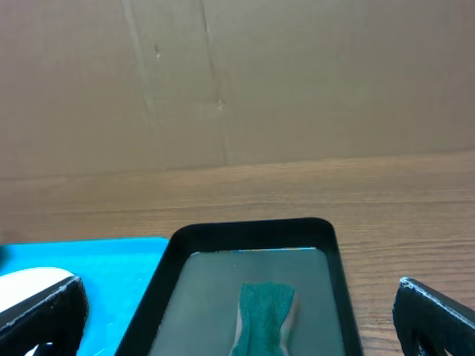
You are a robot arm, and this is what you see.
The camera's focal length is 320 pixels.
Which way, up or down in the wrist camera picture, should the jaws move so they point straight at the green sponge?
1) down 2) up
1
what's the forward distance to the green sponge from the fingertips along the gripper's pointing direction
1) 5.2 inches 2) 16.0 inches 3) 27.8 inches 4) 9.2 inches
1
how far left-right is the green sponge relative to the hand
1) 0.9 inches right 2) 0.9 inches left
1
